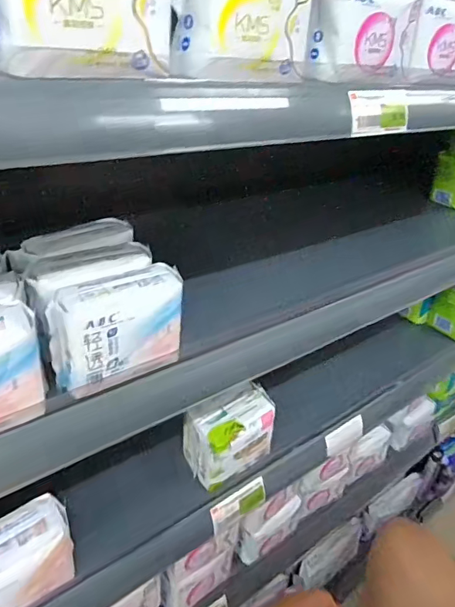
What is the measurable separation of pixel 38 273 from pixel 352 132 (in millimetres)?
298

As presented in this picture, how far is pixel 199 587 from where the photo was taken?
0.722 m

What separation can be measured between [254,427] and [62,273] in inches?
12.89

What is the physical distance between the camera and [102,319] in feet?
1.168

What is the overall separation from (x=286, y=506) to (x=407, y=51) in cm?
68.7

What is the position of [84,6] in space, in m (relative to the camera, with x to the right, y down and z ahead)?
(-0.080, -0.165, 0.228)

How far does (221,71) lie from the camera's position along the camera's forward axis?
0.959 feet

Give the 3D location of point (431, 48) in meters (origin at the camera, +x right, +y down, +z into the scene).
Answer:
(0.206, -0.257, 0.394)

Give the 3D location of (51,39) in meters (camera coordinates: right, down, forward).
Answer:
(-0.096, -0.145, 0.229)

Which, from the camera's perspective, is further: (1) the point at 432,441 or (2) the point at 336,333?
(1) the point at 432,441

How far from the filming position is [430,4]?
367mm

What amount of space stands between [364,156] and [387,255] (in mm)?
212

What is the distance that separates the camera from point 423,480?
1056 millimetres

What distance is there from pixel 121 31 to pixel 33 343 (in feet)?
0.725

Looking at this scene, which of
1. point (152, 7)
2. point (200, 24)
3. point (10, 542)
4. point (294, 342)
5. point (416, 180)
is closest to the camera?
point (152, 7)

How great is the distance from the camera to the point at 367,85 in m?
0.366

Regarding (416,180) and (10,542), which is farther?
(416,180)

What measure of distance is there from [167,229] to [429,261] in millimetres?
535

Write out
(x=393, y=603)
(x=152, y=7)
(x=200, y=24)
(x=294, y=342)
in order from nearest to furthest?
(x=152, y=7), (x=200, y=24), (x=393, y=603), (x=294, y=342)

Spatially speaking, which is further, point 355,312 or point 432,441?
point 432,441

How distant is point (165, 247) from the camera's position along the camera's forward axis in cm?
94.4

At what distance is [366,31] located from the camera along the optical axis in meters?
0.335

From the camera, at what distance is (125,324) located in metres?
0.367
